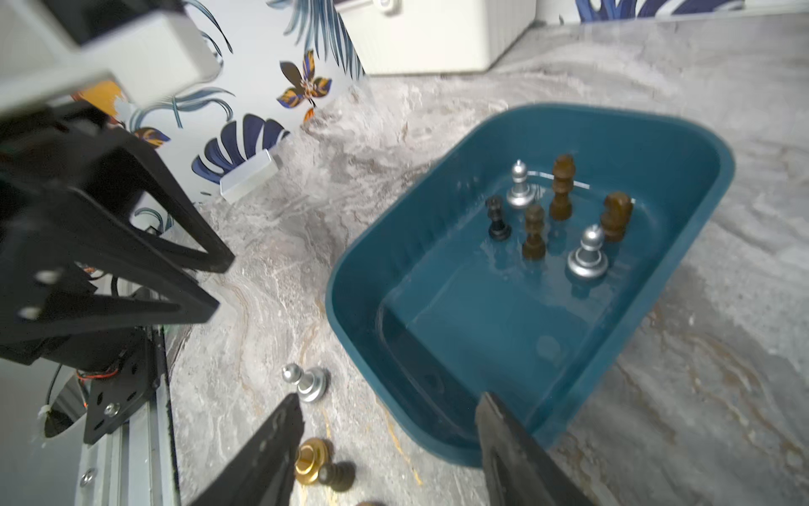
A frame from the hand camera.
how far the dark pawn seen at (x=498, y=229) from gripper fingers
In inches, please. -> 7.4in
